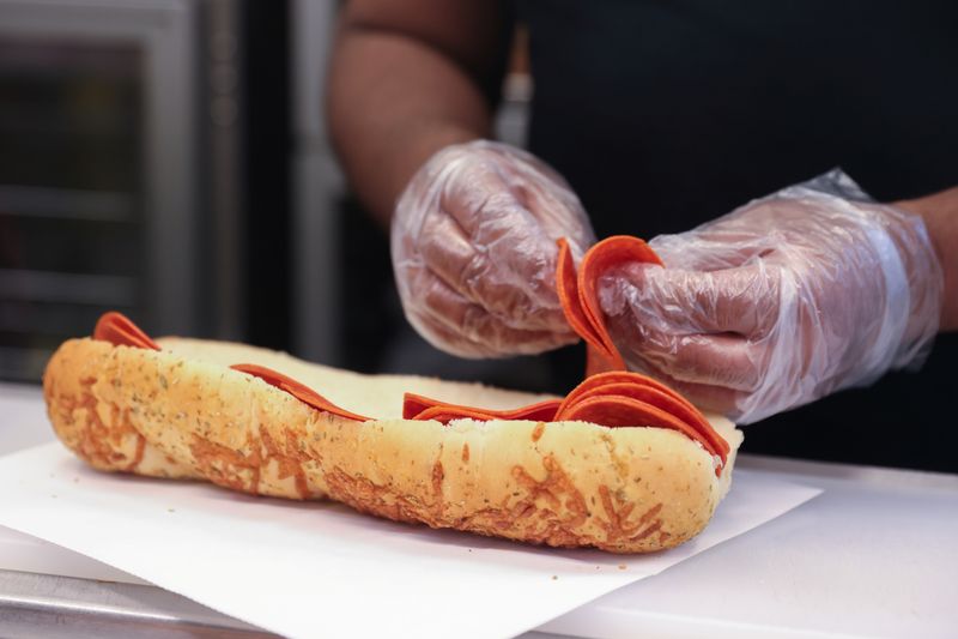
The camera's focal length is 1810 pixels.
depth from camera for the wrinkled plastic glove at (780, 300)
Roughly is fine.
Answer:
0.78 m, roughly.
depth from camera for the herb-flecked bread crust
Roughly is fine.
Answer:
Maybe 0.76 m.
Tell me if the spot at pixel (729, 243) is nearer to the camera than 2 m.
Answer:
Yes.
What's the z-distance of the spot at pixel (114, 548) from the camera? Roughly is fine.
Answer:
Around 0.75 m.
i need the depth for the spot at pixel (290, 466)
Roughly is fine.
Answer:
Maybe 0.80 m.
